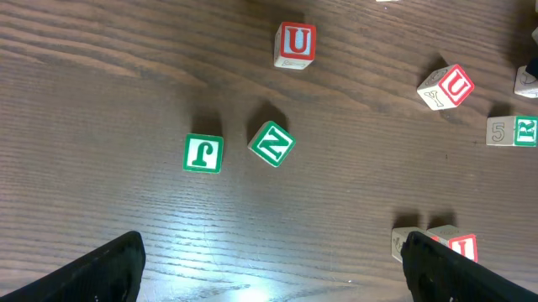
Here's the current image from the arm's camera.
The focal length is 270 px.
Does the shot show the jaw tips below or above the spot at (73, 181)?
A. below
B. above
A.
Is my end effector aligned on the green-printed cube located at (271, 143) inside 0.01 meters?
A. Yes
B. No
B.
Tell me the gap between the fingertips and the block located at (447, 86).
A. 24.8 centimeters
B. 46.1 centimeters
A.
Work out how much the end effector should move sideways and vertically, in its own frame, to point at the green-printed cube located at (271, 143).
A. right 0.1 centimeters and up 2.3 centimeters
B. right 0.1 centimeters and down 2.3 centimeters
B.
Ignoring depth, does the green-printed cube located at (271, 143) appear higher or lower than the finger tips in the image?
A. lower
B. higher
B.
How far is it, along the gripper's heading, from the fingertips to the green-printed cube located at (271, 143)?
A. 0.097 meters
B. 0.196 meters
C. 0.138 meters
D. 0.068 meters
C.
